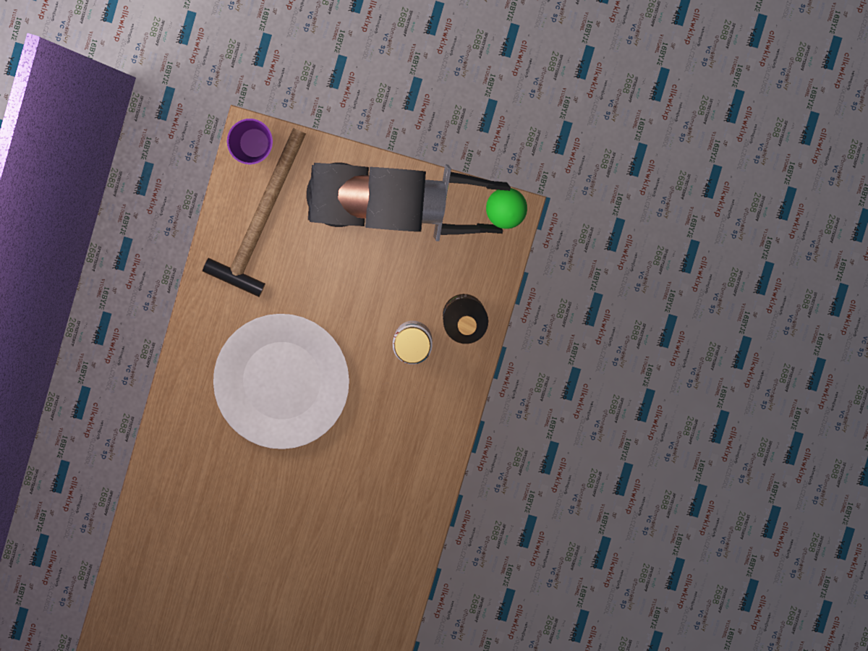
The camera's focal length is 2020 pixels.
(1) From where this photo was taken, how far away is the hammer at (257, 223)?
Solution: Approx. 354 cm.
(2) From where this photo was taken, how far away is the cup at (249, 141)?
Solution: Approx. 355 cm.
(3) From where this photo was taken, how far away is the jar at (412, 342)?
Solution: Approx. 343 cm.
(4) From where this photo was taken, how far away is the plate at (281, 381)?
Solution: Approx. 357 cm.
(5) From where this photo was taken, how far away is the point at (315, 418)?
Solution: Approx. 357 cm.
